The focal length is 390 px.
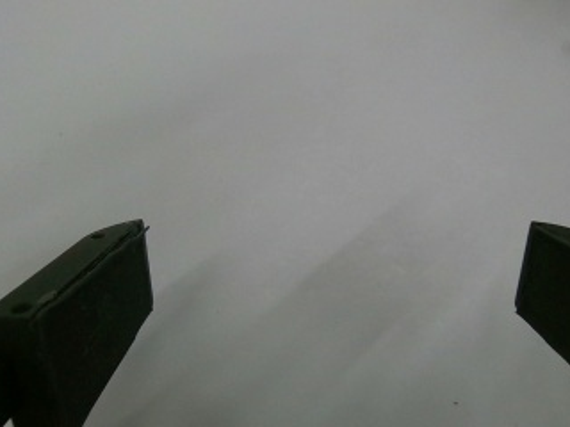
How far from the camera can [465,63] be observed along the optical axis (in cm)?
17.1

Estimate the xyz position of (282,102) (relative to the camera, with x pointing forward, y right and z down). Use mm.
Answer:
(150, -1, -43)

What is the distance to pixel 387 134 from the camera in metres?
0.15

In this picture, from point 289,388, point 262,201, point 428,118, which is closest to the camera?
point 289,388

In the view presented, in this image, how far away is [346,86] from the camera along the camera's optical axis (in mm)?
157

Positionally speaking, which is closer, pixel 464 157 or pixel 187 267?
pixel 187 267

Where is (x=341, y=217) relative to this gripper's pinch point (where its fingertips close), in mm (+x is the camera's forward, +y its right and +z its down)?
(20, 6, -6)

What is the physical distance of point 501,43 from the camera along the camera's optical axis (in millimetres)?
180

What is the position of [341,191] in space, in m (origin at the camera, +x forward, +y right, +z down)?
(0.137, 0.020, -0.008)

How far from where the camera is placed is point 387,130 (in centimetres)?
15.1

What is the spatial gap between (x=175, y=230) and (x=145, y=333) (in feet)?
0.11

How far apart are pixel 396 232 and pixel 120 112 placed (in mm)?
107

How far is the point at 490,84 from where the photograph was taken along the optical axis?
16.8 cm

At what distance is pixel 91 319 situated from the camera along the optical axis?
0.07 m

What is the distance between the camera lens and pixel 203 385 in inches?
4.24

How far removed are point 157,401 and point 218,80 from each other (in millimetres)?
112

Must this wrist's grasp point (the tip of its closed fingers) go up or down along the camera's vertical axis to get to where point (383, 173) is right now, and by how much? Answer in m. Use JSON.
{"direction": "up", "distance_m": 0.022}

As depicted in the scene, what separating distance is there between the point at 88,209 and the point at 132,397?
5.9cm

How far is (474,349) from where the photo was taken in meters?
0.12

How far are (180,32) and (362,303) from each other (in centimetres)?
12.8

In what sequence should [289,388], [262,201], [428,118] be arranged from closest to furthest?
1. [289,388]
2. [262,201]
3. [428,118]

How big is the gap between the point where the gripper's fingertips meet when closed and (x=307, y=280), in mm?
18

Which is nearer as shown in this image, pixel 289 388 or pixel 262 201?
pixel 289 388

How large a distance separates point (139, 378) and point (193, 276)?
31 millimetres

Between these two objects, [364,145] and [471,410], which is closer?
[471,410]

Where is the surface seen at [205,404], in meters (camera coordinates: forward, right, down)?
(0.106, -0.022, 0.052)

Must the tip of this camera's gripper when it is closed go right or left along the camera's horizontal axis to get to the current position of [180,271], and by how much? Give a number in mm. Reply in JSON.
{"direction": "left", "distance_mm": 46}
